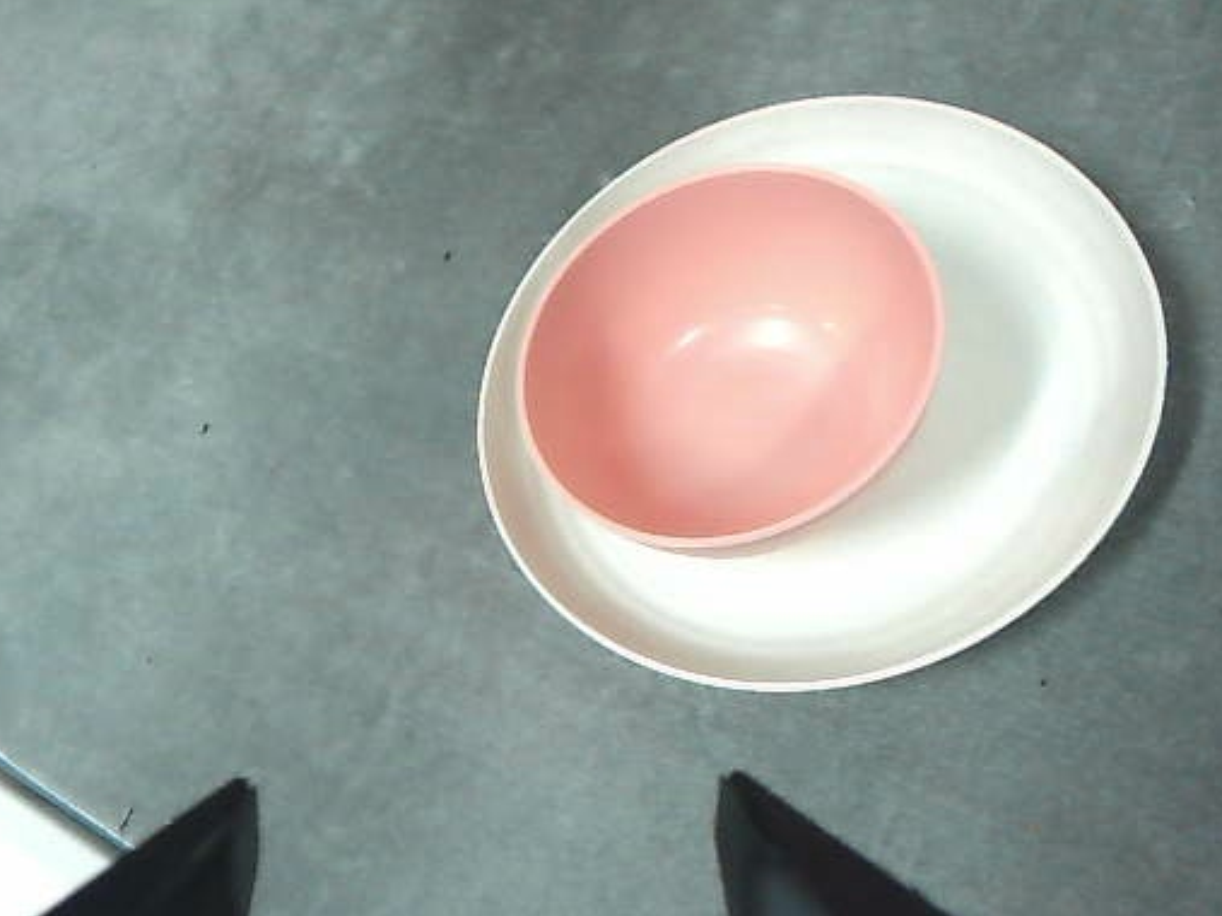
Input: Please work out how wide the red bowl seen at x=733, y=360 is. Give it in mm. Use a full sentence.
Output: The real width of the red bowl seen at x=733, y=360 is roughly 118 mm.
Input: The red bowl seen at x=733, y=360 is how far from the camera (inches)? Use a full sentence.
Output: The red bowl seen at x=733, y=360 appears at a camera distance of 14.7 in.
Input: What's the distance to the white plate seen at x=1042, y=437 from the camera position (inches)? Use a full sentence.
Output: From the viewpoint of this photo, the white plate seen at x=1042, y=437 is 12.7 in away.
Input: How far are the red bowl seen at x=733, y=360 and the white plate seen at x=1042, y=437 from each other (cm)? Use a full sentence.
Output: The estimated distance from the white plate seen at x=1042, y=437 to the red bowl seen at x=733, y=360 is 10.0 cm.
